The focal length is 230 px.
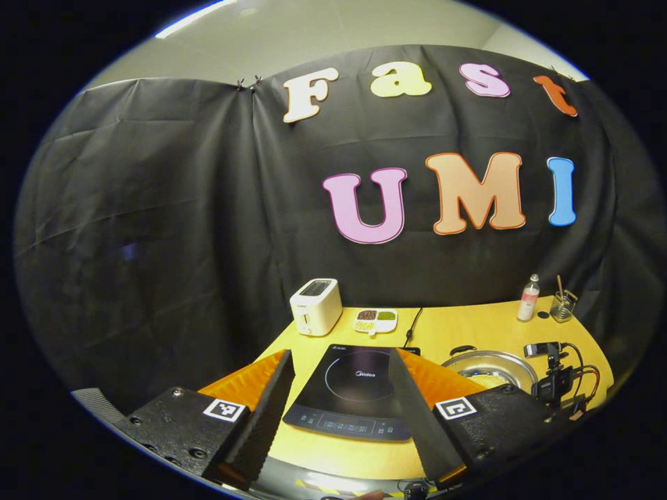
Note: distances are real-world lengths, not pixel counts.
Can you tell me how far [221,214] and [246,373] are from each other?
74.7cm

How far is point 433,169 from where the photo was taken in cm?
62.6

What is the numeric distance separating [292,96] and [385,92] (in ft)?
1.233

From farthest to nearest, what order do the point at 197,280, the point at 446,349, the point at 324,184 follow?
1. the point at 324,184
2. the point at 197,280
3. the point at 446,349

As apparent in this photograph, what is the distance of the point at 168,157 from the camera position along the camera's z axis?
54.0 cm

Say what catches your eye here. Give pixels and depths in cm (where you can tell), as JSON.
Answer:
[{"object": "white toaster", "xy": [315, 305], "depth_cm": 65.8}, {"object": "pot", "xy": [490, 367], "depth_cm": 35.9}, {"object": "glass holder", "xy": [563, 305]}, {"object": "cooktop", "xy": [356, 392], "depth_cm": 39.3}, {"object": "bottle", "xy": [527, 299], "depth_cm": 49.6}]

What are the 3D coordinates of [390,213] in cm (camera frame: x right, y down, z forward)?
(19.1, -14.1, 72.5)

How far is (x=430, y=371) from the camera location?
104 millimetres

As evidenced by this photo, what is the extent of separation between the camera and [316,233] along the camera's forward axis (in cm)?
84.5

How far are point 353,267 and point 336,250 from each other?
9.8 cm

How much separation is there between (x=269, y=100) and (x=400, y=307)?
113.6 centimetres

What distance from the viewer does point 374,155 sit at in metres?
0.680

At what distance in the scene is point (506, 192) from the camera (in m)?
0.550

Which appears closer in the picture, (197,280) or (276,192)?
(197,280)

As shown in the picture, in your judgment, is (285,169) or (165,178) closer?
(165,178)

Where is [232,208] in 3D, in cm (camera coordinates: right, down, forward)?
(-37.7, -17.6, 75.6)

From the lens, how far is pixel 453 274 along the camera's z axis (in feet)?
2.330

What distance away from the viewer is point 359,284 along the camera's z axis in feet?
2.792
